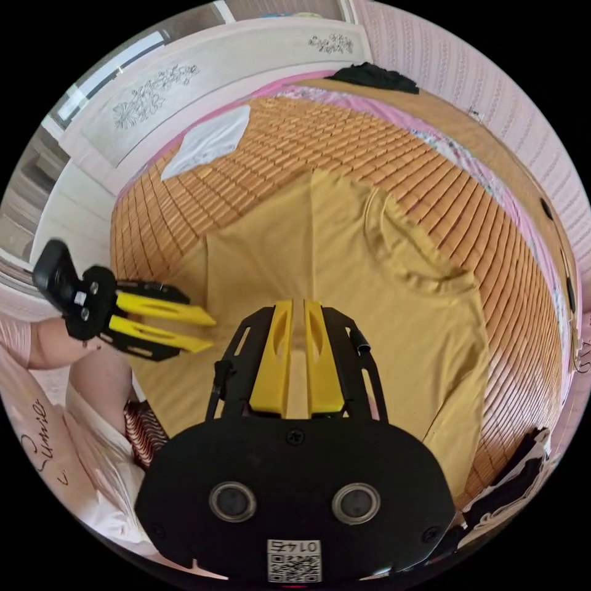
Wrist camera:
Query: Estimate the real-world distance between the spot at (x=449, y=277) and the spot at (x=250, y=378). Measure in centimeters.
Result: 26.9
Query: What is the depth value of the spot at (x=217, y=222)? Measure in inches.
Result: 9.9
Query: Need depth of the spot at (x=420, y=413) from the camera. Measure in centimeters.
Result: 15.9
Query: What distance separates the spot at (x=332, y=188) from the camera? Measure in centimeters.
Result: 23.3
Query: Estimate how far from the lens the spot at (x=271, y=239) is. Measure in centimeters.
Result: 23.0
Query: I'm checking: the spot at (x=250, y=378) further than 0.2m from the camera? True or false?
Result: False
